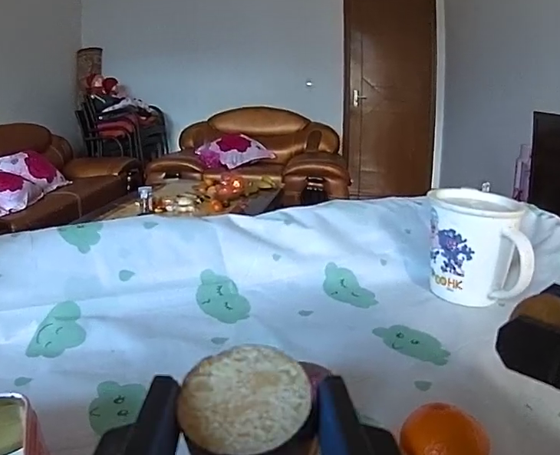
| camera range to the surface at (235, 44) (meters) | 4.17 |
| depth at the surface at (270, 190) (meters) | 2.50 |
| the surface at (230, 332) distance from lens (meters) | 0.36 |
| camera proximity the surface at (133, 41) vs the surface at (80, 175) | surface at (80, 175) |
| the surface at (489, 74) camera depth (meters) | 2.94 |
